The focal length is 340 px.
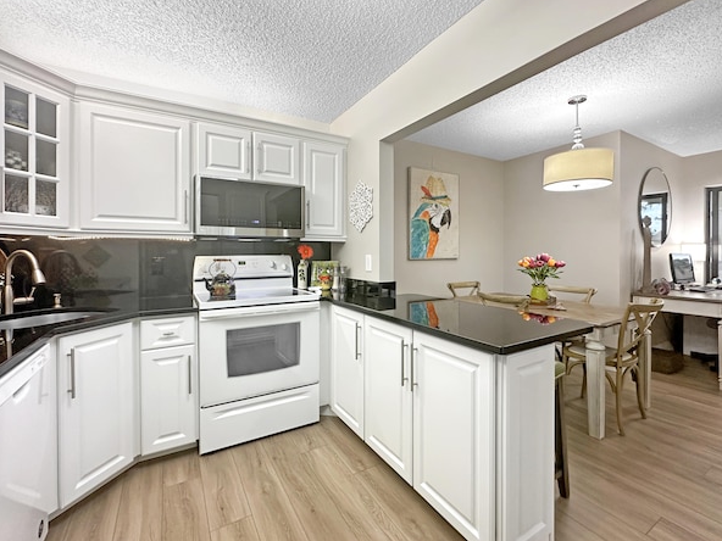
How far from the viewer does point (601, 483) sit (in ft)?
5.99

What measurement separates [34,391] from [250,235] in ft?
4.52

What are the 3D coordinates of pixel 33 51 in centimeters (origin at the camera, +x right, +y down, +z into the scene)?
(-195, -130, 210)

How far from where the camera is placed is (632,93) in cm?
271

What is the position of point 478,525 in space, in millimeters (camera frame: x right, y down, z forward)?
(452, 982, 1294)

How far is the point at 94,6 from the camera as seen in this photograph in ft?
5.64

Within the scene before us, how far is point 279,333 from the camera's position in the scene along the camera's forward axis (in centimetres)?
233

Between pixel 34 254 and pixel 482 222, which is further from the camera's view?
pixel 482 222

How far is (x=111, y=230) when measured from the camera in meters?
2.10

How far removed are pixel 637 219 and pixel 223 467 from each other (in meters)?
4.57

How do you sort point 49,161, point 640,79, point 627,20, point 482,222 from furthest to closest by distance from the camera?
point 482,222 > point 640,79 > point 49,161 > point 627,20

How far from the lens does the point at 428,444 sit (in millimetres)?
1556

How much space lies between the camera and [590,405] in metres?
2.28

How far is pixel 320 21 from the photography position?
5.99 feet

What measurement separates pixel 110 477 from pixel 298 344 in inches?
47.3

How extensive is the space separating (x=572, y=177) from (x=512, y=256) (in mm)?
2170

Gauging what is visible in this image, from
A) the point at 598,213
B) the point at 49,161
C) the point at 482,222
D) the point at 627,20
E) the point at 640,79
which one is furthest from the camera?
the point at 482,222

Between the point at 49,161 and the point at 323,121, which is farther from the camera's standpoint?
the point at 323,121

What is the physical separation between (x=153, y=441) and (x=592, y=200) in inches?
178

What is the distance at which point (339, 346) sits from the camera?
8.03 ft

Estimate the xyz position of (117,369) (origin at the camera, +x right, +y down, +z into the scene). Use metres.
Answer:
(-1.28, 0.53, 1.81)

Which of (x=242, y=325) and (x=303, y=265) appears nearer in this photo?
(x=242, y=325)

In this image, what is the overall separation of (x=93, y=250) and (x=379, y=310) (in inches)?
75.9
